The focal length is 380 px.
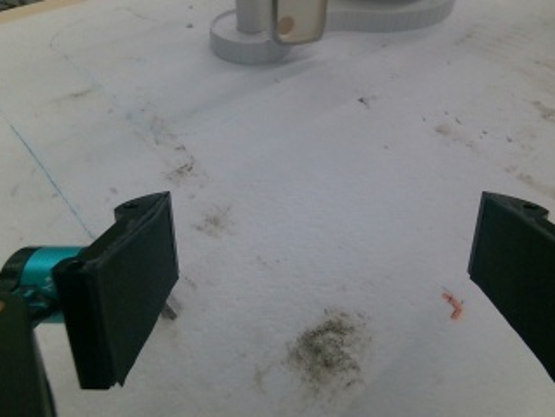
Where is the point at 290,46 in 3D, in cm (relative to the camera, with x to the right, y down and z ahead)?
(1.0, -11.7, 27.2)

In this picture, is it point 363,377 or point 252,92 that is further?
point 252,92

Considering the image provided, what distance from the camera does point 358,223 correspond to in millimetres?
174

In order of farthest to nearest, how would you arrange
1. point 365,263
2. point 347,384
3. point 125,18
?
point 125,18 > point 365,263 > point 347,384

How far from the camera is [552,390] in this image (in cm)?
12.7

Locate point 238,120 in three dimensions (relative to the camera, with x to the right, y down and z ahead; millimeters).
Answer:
(-23, -51, 221)

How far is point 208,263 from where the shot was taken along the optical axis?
159 mm

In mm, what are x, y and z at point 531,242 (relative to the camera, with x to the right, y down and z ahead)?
(55, 7, 79)

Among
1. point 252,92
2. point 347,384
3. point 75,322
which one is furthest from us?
point 252,92

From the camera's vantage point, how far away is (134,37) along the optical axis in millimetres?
283

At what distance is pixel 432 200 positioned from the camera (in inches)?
7.21

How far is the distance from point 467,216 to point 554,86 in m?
0.152

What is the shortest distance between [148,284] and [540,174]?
20.5 cm

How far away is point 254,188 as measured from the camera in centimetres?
18.7

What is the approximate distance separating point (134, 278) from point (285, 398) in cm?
7.5

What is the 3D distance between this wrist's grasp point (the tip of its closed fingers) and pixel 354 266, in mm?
53

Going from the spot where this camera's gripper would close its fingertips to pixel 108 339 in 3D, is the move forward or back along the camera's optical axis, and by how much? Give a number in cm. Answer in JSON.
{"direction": "back", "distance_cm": 4.4}

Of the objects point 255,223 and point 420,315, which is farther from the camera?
point 255,223

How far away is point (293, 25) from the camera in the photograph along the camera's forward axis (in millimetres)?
245

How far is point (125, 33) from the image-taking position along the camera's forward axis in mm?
287

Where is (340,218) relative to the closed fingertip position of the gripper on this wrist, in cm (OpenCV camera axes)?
(1.6, -0.3, 6.3)

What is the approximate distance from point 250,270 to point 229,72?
15.3cm

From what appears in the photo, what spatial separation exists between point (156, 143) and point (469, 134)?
178 mm

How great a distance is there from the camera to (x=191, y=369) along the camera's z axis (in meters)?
0.132

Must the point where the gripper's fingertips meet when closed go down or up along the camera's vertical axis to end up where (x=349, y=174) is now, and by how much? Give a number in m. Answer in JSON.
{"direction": "up", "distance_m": 0.025}

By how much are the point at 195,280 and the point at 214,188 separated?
0.167ft

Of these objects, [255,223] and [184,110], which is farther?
[184,110]
